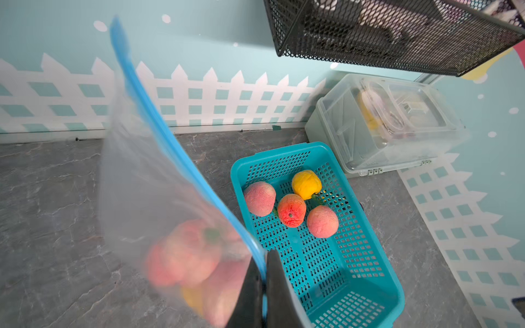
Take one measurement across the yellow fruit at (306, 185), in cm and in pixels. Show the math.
Physical size ≈ 5.9 cm
Edge pixels: (297, 173), (312, 193)
Size in pixels = √((312 − 297)² + (193 − 173)²) = 25 px
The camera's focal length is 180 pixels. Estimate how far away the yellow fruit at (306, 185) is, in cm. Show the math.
Depth = focal length × physical size ÷ size in pixels = 180 × 5.9 ÷ 25 = 42.5 cm
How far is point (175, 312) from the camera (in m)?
0.314
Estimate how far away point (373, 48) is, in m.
0.216
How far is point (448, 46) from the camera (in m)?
0.246
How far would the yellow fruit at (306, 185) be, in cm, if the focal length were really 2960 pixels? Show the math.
Depth = focal length × physical size ÷ size in pixels = 2960 × 5.9 ÷ 25 = 698.6 cm
